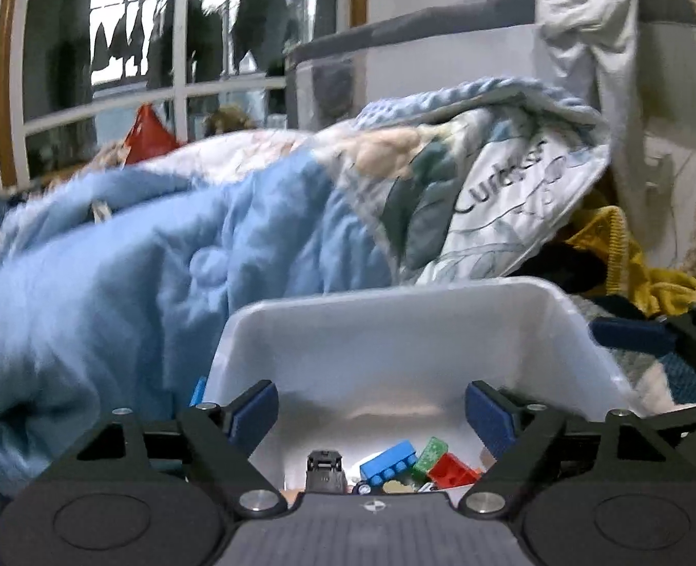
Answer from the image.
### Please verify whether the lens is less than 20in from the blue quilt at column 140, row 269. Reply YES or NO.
YES.

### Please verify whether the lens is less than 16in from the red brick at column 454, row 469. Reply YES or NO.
YES.

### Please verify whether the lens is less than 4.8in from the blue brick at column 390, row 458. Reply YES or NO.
NO.

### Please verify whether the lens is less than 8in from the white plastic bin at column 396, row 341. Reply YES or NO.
NO.

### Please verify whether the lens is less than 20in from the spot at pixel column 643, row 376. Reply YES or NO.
YES.

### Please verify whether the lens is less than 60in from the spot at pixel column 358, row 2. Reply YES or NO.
NO.

